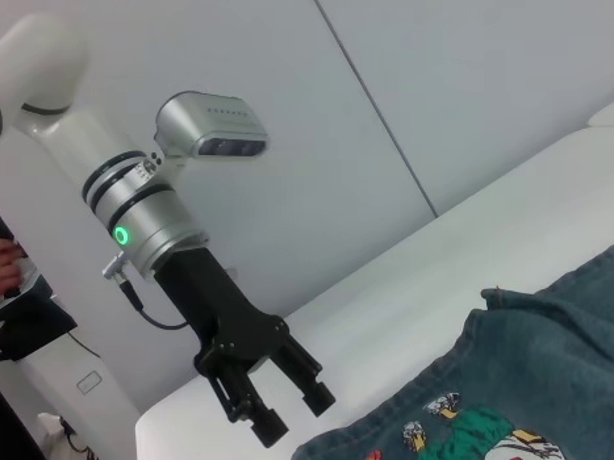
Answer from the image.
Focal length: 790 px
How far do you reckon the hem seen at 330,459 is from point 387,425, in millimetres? 48 millimetres
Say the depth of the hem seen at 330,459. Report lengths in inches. 21.0 inches
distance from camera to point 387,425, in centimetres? 55.3 centimetres
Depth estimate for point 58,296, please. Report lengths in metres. 0.828 metres
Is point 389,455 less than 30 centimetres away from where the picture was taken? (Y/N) N
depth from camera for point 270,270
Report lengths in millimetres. 876 millimetres
